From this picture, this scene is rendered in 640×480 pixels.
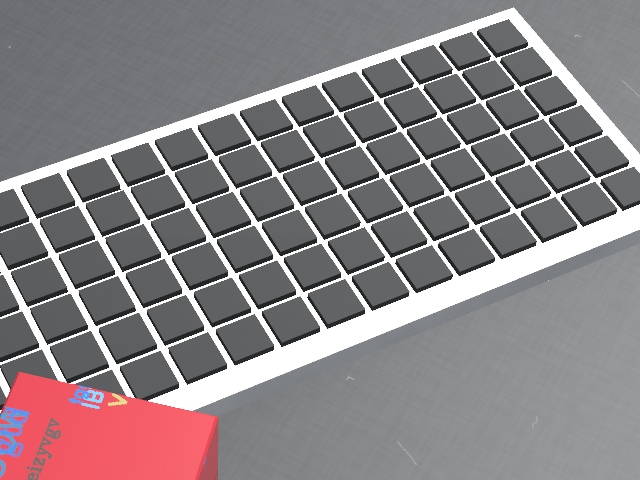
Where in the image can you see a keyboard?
[312,222]

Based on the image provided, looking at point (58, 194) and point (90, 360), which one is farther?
point (58, 194)

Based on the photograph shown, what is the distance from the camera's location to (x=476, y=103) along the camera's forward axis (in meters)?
0.69

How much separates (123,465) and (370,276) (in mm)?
175

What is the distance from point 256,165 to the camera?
0.66 meters

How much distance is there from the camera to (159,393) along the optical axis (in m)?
0.59

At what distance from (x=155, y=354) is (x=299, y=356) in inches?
2.06

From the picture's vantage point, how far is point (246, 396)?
1.966ft

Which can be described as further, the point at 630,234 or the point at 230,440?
the point at 630,234

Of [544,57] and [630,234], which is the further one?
[544,57]

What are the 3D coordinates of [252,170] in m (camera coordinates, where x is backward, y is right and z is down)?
(-0.655, -0.027, -0.027)

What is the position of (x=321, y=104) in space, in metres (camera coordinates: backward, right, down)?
(-0.681, 0.001, -0.056)

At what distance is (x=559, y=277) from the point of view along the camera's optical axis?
0.65 meters

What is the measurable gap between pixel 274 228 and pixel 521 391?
0.369 ft

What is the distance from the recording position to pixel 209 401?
1.937 ft

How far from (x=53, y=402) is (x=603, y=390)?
22.6cm

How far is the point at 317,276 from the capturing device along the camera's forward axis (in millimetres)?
623

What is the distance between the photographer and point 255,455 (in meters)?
0.59
